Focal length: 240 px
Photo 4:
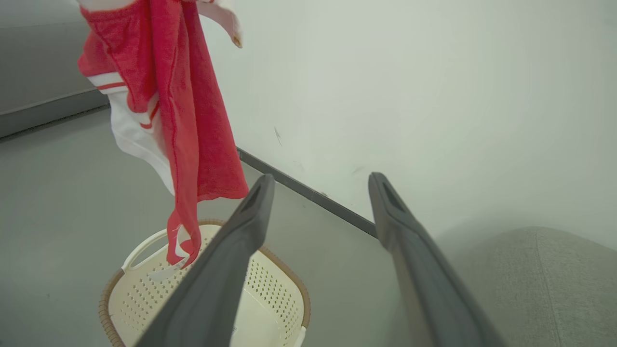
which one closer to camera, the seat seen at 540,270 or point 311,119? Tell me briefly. the seat seen at 540,270
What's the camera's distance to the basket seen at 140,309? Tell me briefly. I'd estimate 376 millimeters.
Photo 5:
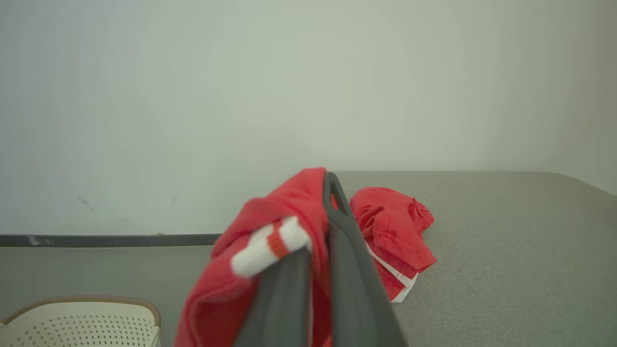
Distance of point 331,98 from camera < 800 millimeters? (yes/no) Yes
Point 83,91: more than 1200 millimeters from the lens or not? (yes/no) No
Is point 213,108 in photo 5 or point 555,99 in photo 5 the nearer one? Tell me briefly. Point 213,108 in photo 5, it seems.
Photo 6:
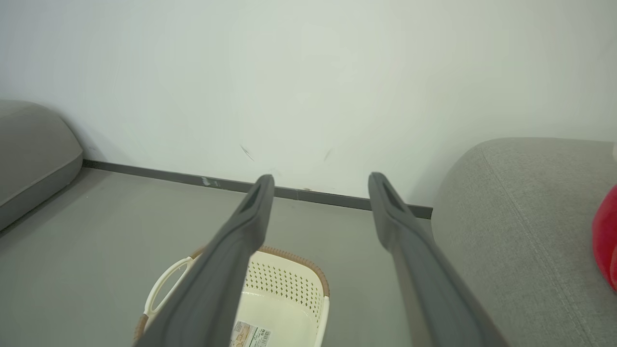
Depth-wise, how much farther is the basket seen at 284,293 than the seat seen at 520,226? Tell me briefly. The basket seen at 284,293 is farther by 231 millimeters.
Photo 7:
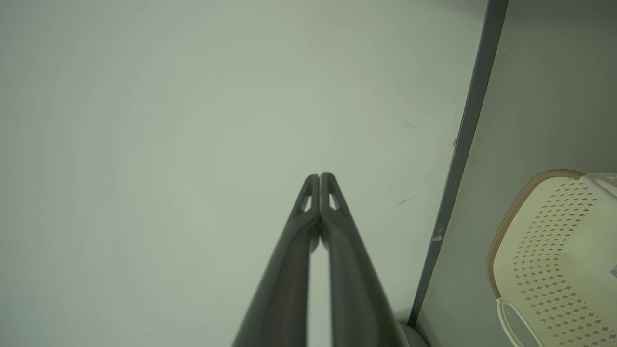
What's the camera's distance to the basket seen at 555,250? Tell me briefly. It's roughly 410 millimeters from the lens.
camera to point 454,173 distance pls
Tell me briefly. Maybe 704 millimeters.
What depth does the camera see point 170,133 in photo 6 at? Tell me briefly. It's roughly 764 millimeters from the lens.
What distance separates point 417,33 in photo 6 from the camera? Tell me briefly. Its depth is about 443 millimeters.
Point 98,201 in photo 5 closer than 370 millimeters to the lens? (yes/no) No
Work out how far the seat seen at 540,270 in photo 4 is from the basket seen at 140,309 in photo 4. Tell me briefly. Looks like 629 millimeters.
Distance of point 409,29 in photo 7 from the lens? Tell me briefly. It's roughly 481 millimeters from the lens.
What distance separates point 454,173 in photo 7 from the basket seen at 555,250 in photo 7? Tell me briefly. I'd say 325 millimeters.
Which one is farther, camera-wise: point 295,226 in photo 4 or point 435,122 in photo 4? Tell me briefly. The more distant is point 295,226 in photo 4.
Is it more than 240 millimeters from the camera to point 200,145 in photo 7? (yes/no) Yes
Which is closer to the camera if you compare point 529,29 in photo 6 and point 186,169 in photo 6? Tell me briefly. Point 529,29 in photo 6 is nearer.
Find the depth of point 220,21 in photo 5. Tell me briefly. It's roughly 504 millimeters from the lens.
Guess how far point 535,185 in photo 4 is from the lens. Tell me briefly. About 404 millimeters.
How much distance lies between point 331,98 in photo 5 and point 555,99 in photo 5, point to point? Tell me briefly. Looks like 750 millimeters.
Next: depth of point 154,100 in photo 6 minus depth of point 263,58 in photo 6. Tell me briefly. That's about 155 millimeters.
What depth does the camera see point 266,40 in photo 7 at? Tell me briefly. Roughly 464 millimeters from the viewpoint.
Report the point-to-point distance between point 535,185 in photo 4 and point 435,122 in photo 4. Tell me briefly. Just about 202 millimeters.
